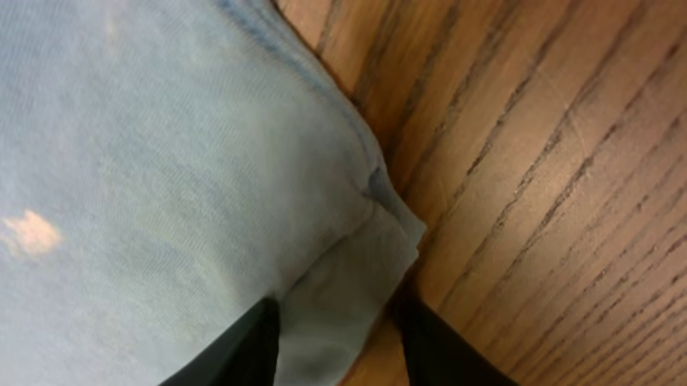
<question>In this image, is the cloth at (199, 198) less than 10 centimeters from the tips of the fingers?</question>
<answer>yes</answer>
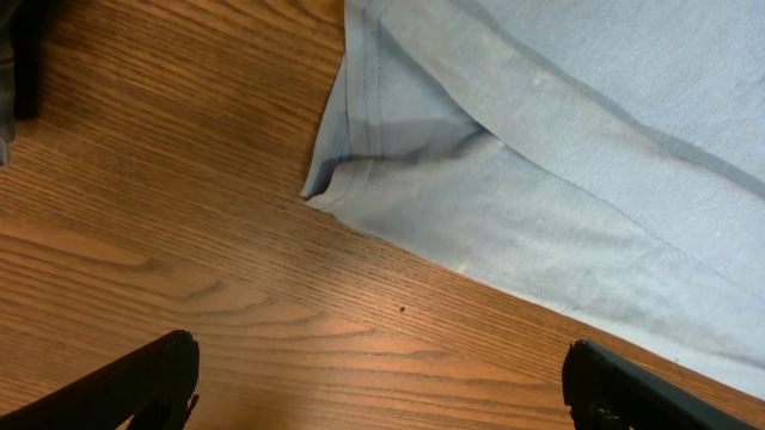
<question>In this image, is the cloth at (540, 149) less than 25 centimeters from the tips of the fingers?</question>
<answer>yes</answer>
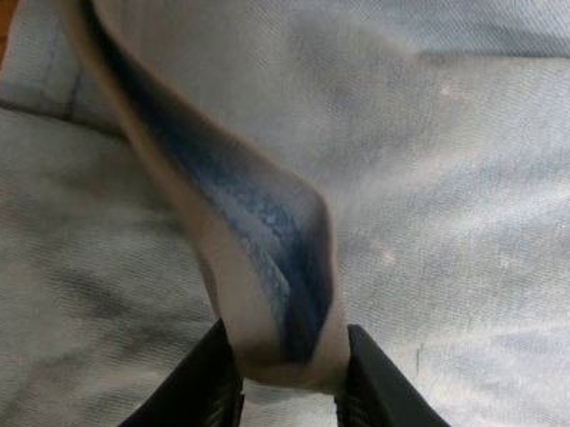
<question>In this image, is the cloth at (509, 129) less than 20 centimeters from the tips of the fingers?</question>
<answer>yes</answer>
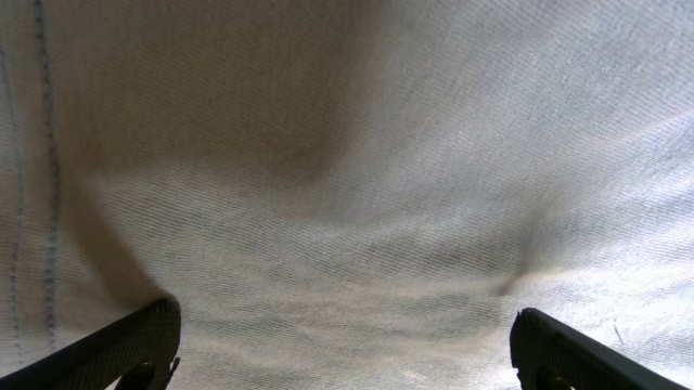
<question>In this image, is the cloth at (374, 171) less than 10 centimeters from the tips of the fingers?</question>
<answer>yes</answer>
